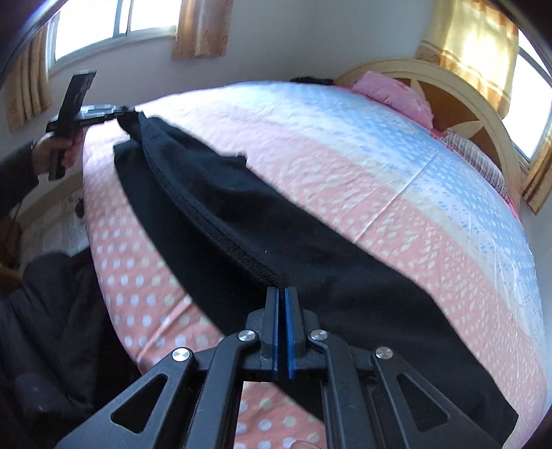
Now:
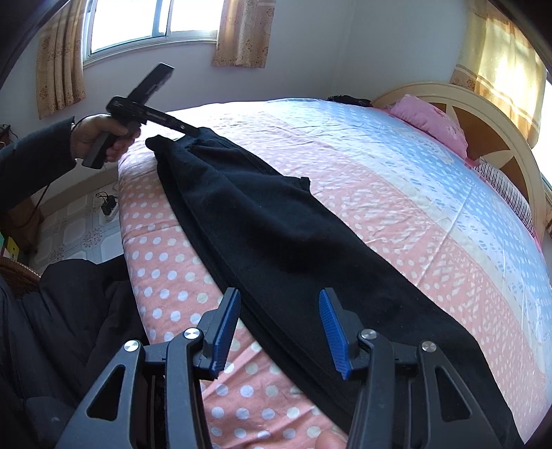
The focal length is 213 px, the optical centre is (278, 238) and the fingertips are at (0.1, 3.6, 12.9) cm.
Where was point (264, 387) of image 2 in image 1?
[195, 337]
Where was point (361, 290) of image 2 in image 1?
[287, 236]
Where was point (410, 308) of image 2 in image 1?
[346, 259]
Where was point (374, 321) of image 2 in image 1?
[303, 265]
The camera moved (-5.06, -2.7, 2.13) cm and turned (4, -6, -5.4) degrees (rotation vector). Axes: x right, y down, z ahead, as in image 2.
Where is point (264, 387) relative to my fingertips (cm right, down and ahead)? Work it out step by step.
In image 1: (195, 337)
Lens distortion: too large to triangulate
Estimated depth ≈ 13.5 cm
Right of the camera ≈ -1.1 cm
Down from the camera ≈ 11.5 cm
From the fingertips = (right, down, depth) − fingertips = (-1.1, 11.5, 13.5) − (0.1, 3.6, 12.9) = (-1.2, 7.9, 0.6) cm
Between the fingers? no
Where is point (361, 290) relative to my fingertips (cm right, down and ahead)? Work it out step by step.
In image 1: (287, 236)
Lens distortion: too large to triangulate
Estimated depth ≈ 18.7 cm
Right of the camera ≈ 7.8 cm
Down from the camera ≈ 5.0 cm
From the fingertips = (right, down, depth) − fingertips = (7.8, 5.0, 18.7) − (0.1, 3.6, 12.9) = (7.7, 1.4, 5.8) cm
Between the fingers? no
